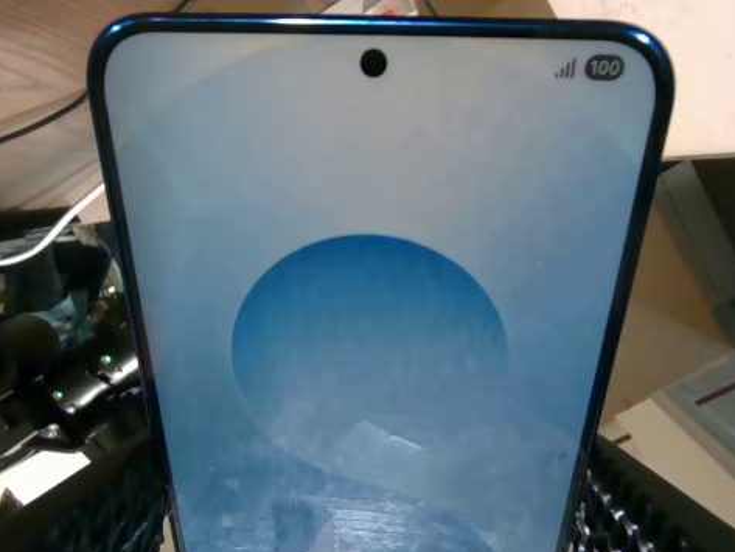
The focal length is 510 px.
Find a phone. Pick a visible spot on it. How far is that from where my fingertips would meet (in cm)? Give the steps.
Where the fingertips would meet: pixel (370, 459), depth ≈ 9.5 cm
Phone: pixel (379, 173), depth ≈ 7.0 cm
Forward = object depth − fingertip depth = 7.0 − 9.5 = -2.5 cm
Right of the fingertips ≈ 0.2 cm
Down from the fingertips ≈ -4.8 cm
Total distance = √(forward² + right² + down²) = √((-2.5)² + 0.2² + (-4.8)²) = 5.4 cm
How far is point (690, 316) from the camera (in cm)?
91.6
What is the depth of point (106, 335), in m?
0.433
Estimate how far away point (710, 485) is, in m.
1.857
